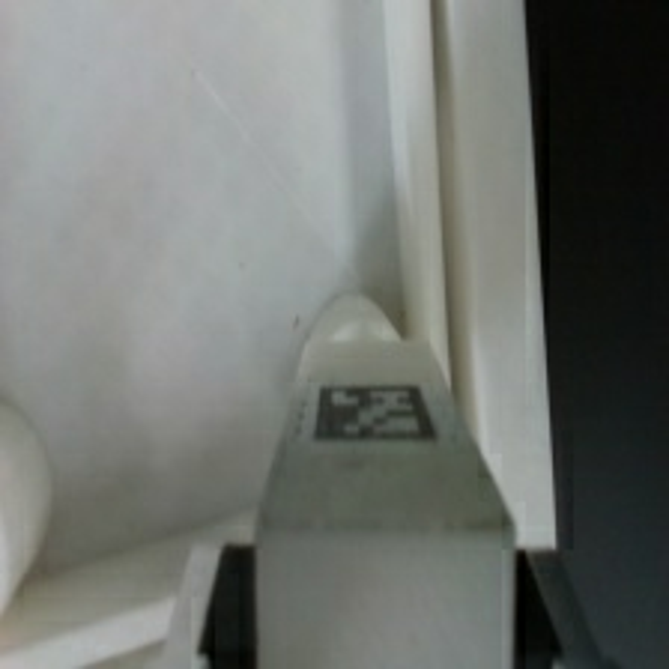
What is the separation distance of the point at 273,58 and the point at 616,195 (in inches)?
4.69

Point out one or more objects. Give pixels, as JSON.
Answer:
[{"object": "leg", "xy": [377, 449]}]

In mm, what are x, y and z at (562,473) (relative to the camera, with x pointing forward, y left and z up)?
(173, -82, -30)

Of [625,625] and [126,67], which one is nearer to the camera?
[126,67]

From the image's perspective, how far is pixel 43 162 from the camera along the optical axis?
140 mm

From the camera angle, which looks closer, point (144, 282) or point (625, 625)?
point (144, 282)

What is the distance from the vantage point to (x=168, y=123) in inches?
5.63

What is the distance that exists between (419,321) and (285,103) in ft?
0.184

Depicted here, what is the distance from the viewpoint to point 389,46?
146 mm

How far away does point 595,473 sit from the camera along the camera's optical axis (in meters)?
0.175

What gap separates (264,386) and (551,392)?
10.1 cm

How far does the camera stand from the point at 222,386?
6.06 inches

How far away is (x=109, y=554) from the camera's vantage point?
0.156m

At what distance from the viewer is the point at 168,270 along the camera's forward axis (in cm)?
14.8

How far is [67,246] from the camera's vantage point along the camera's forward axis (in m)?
0.144

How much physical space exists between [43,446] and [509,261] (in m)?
0.146

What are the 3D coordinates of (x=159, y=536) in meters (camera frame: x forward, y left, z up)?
(0.157, 0.060, -0.039)
